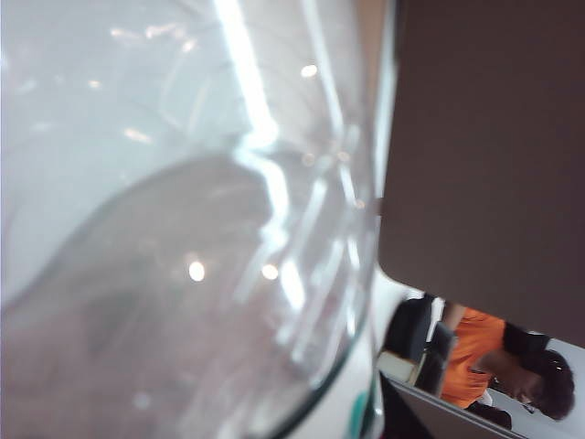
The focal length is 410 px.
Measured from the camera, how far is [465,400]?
1.722m

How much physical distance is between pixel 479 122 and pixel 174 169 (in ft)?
1.034

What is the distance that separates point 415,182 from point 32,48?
0.402m

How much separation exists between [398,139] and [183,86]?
29.5 cm

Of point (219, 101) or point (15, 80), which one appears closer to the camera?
point (15, 80)

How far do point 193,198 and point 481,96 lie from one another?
0.305 metres

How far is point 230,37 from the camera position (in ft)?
0.885

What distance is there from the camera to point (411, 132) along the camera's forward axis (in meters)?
0.465

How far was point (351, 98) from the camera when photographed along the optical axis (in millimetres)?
421

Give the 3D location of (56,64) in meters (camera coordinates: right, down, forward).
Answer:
(-0.105, -0.067, 0.181)

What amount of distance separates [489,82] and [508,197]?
11.8cm

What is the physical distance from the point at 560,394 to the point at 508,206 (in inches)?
53.27

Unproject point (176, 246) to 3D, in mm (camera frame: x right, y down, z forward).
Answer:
(-74, 17, 255)

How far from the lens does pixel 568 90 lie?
0.368 metres

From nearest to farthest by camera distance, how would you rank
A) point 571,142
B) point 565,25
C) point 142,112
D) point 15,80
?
point 15,80
point 142,112
point 565,25
point 571,142

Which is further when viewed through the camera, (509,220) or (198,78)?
(509,220)

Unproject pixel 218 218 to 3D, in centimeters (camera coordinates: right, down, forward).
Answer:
(-5.4, 0.0, 28.3)

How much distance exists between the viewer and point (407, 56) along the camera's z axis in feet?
1.432

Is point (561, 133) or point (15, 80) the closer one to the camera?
point (15, 80)

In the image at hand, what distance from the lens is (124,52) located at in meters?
0.210

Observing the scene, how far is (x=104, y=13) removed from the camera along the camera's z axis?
194 mm

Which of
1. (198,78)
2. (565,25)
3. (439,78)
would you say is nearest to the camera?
(198,78)

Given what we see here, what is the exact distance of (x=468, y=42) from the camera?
1.305 ft
